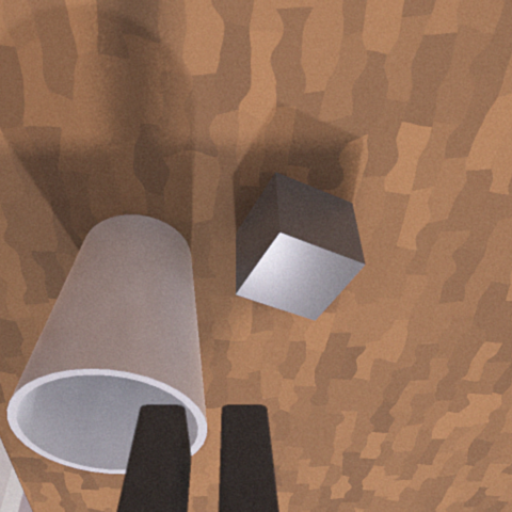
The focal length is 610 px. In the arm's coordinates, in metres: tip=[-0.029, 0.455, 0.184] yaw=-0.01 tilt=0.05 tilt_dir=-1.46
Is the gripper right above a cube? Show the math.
Cube: at (297, 248)
Spot straight below the gripper: (218, 132)
Error right in the image ≈ 0.027 m
Error up in the image ≈ -0.025 m
Image right, in the arm's axes = (cos(yaw), sin(yaw)) = (cos(-0.01), sin(-0.01)) = (1.000, -0.010)
Image up, in the arm's axes = (-sin(yaw), cos(yaw)) = (0.010, 1.000)
Move = error right * image right + error up * image up = 0.027 * (1.000, -0.010) + (-0.025) * (0.010, 1.000) = (0.027, -0.025) m
Goal = tip + move = (-0.029, 0.455) + (0.027, -0.025) = (-0.002, 0.430) m
Length of the move = sqrt(0.027^2 + (-0.025)^2) = 0.037 m
Lined up (within 0.02 m)? 0.037 >= 0.02, so no
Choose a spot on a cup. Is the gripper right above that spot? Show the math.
Cup: at (114, 333)
Spot straight below the gripper: (218, 132)
Error right in the image ≈ -0.034 m
Error up in the image ≈ -0.030 m
Image right, in the arm's axes = (cos(yaw), sin(yaw)) = (cos(-0.01), sin(-0.01)) = (1.000, -0.010)
Image up, in the arm's axes = (-sin(yaw), cos(yaw)) = (0.010, 1.000)
Move = error right * image right + error up * image up = -0.034 * (1.000, -0.010) + (-0.030) * (0.010, 1.000) = (-0.034, -0.030) m
Goal = tip + move = (-0.029, 0.455) + (-0.034, -0.030) = (-0.063, 0.425) m
Length of the move = sqrt((-0.034)^2 + (-0.030)^2) = 0.045 m
Lined up (within 0.02 m)? 0.045 >= 0.02, so no
